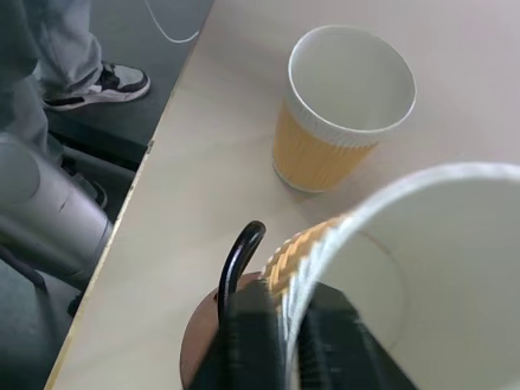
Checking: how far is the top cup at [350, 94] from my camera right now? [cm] 29.2cm
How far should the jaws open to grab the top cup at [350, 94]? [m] 0.092m
